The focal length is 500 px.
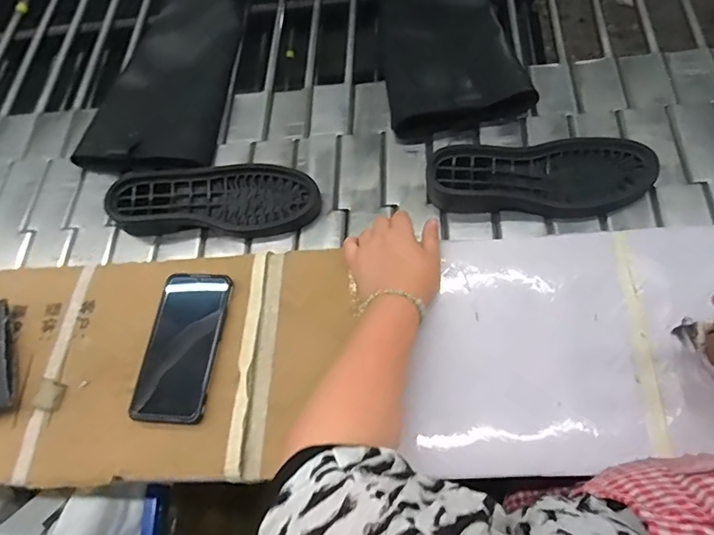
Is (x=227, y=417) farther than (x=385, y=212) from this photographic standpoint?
No

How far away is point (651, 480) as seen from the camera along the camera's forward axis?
0.273 meters

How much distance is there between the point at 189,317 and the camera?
1.904 feet

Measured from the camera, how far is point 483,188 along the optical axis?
60.5 cm

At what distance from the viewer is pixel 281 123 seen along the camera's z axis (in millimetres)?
740

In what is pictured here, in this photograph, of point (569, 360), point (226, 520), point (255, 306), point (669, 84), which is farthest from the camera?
point (226, 520)

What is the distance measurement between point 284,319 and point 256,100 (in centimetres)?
38.6

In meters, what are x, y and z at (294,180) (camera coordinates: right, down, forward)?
(-0.081, -0.115, 0.674)

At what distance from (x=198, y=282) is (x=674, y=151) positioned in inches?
23.77

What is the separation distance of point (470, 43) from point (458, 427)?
0.524 m

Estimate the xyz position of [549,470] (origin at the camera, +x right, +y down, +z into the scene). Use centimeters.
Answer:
(18.6, 19.6, 47.2)

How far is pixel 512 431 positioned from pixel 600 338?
128 millimetres

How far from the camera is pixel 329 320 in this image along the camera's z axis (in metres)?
0.536

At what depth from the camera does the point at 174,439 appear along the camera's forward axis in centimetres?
52.8

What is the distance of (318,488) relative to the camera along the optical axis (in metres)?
0.290

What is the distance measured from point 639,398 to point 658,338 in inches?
2.53

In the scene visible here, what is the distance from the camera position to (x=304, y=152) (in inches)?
28.09

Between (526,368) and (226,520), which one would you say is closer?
(526,368)

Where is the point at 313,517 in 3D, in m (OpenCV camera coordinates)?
(-0.022, 0.132, 0.269)

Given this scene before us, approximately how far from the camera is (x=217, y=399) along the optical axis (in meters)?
0.538

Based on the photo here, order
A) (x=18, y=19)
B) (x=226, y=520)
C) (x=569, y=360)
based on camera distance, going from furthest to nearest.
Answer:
(x=18, y=19), (x=226, y=520), (x=569, y=360)

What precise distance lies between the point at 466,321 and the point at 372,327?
0.098 m

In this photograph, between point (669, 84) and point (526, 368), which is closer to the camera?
point (526, 368)
